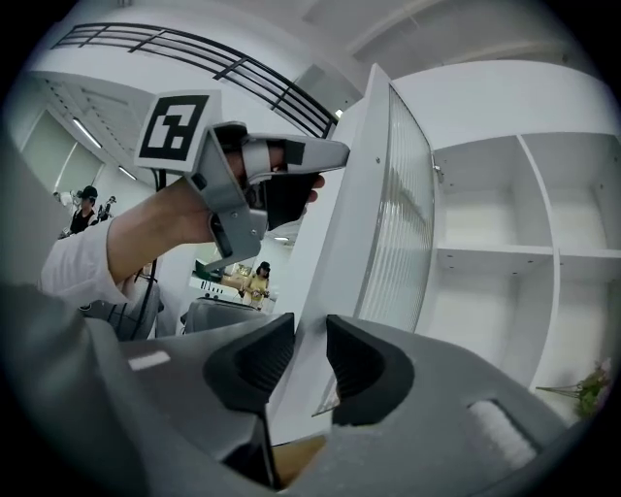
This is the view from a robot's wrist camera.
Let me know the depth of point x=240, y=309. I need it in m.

Approximately 0.816 meters.

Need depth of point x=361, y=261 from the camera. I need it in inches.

Approximately 5.1 inches.

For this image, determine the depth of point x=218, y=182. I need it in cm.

Approximately 8.4 centimeters.

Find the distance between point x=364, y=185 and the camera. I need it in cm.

Approximately 13.0 centimeters.

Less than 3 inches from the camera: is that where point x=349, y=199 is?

No.

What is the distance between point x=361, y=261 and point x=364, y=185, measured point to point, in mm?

Approximately 72 millimeters.

